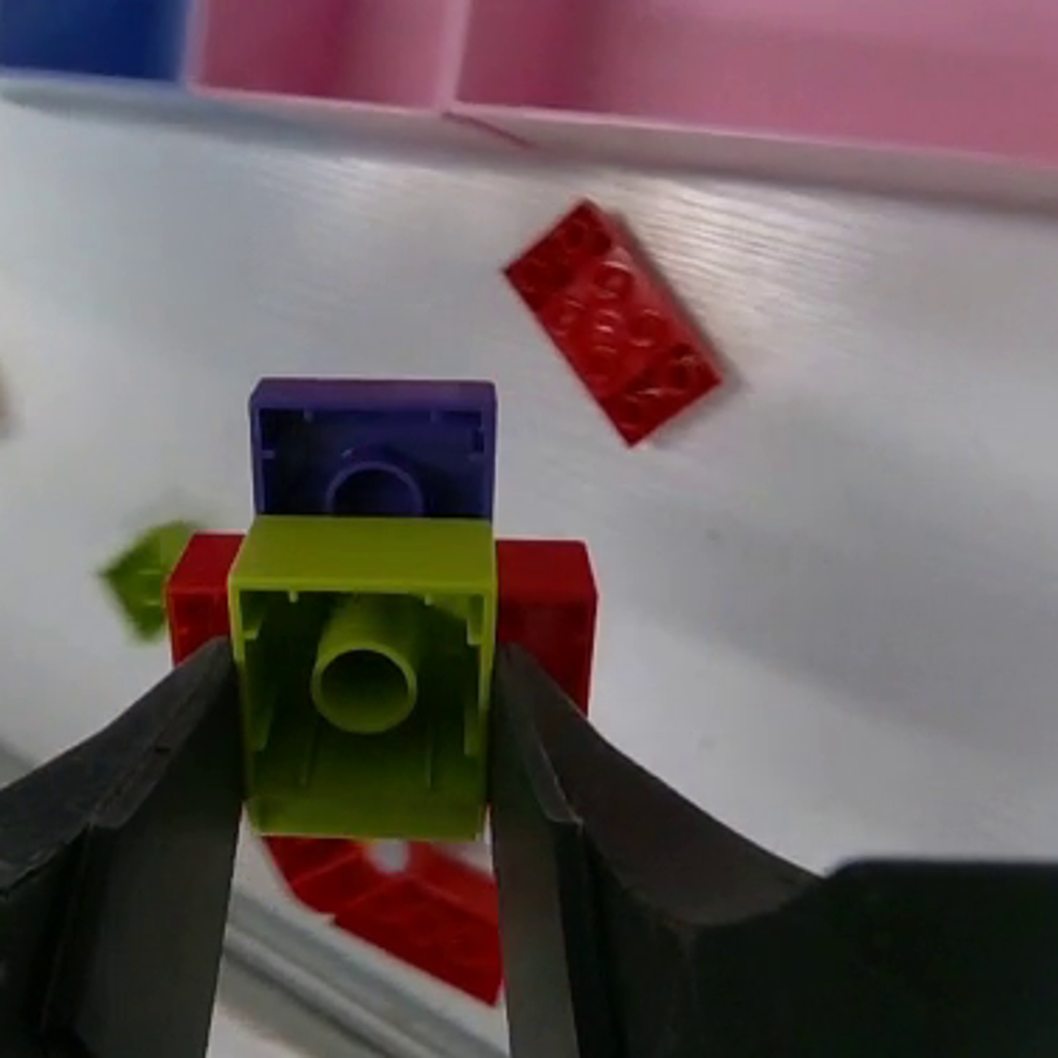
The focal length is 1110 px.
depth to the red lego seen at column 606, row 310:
30.2 cm
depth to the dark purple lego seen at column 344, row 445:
14.5 cm
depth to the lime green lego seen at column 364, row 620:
13.3 cm
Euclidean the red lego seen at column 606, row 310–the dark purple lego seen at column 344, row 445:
17.5 cm
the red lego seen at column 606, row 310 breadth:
3.3 cm
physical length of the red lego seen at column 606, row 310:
6.0 cm
